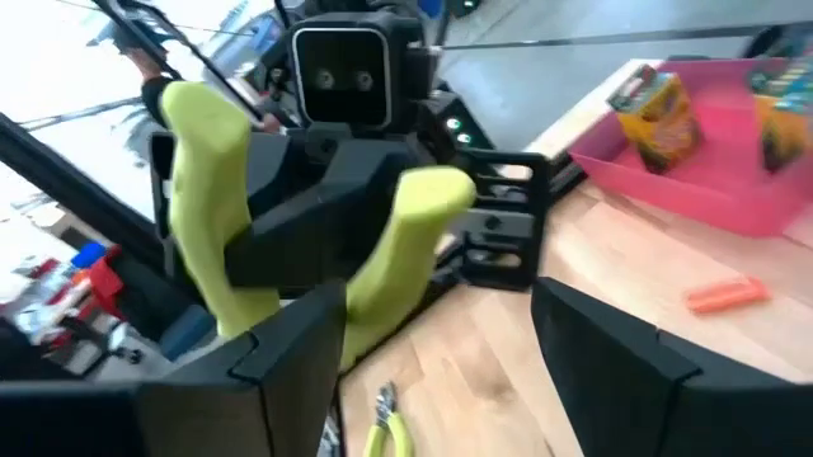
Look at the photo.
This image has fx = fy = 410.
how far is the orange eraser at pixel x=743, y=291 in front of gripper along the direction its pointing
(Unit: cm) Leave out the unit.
21.3
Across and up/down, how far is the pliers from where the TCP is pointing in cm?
left: 2.7, then down: 34.0
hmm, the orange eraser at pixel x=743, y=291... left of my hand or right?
right
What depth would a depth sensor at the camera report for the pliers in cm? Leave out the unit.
49.4
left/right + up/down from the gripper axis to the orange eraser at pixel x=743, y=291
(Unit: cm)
right: 28.0, then down: 12.0
